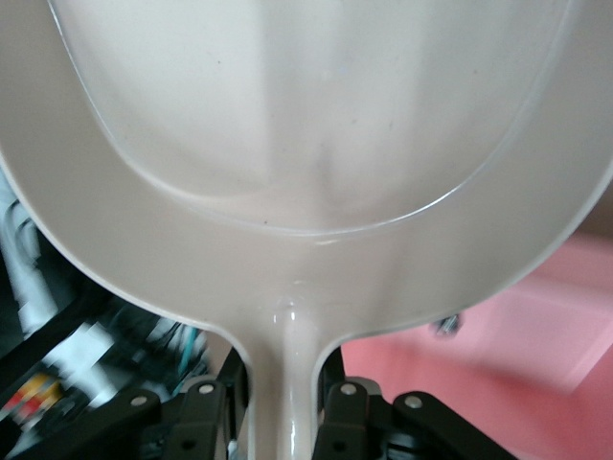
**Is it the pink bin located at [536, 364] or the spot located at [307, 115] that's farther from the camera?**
the pink bin

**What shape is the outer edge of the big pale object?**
Rounded, narrowing to a handle

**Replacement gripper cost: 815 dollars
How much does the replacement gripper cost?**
The replacement gripper costs 815 dollars.

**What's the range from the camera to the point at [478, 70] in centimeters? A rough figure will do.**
roughly 15 centimeters

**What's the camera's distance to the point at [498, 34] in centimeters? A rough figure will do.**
roughly 14 centimeters

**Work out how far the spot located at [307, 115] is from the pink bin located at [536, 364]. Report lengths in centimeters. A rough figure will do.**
roughly 45 centimeters

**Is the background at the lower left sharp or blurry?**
Somewhat blurry

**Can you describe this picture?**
A glossy beige object with a wide rounded body and a narrow handle is held between black gripper fingers, with a pink surface on the right and blurry clutter on the left.

